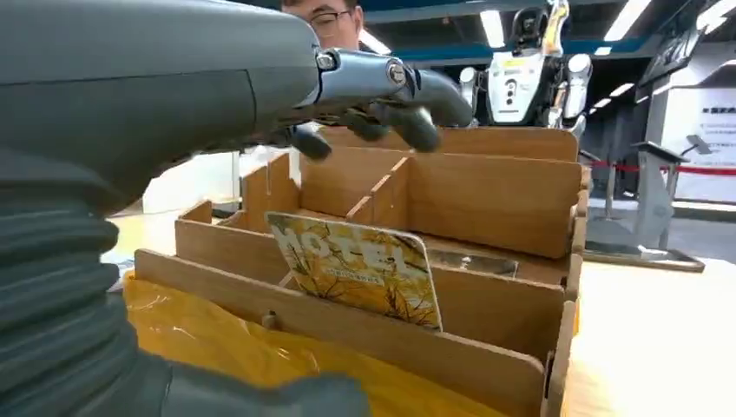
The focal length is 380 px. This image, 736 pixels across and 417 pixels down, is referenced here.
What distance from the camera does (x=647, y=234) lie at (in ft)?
9.86

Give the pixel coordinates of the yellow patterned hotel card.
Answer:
[360, 269]
